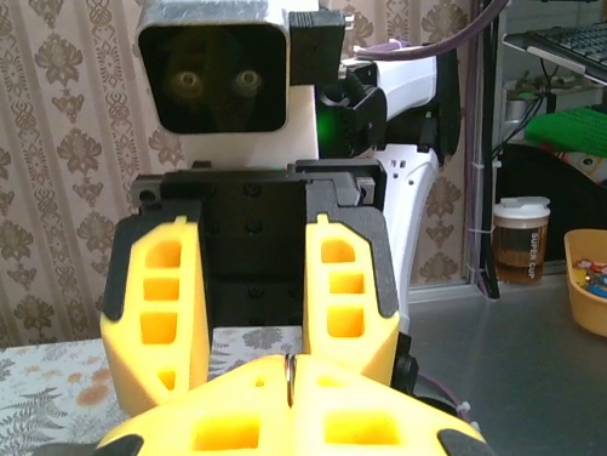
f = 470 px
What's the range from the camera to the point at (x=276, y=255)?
18.1cm.
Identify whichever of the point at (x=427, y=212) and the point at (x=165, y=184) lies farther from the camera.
The point at (x=427, y=212).
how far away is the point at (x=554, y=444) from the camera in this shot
52.1cm.
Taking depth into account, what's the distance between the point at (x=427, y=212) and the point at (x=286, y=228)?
66.4cm.
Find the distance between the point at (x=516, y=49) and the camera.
66.8cm.
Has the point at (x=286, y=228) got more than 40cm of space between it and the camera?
No.
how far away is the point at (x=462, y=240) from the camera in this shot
82.8cm.
